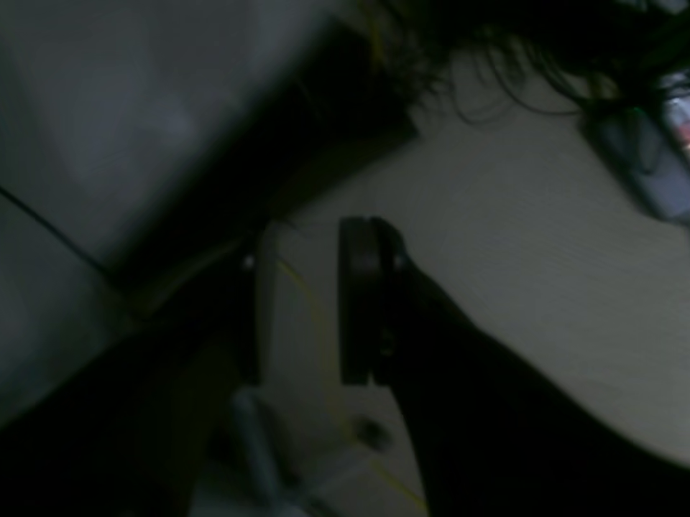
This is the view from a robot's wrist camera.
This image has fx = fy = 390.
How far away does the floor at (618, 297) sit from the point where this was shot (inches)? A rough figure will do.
7 inches
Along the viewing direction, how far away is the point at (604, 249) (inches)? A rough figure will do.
7 inches
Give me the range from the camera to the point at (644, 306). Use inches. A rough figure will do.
7 inches
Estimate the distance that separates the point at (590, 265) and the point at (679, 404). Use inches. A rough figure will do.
3 inches
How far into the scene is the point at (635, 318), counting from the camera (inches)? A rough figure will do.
7 inches
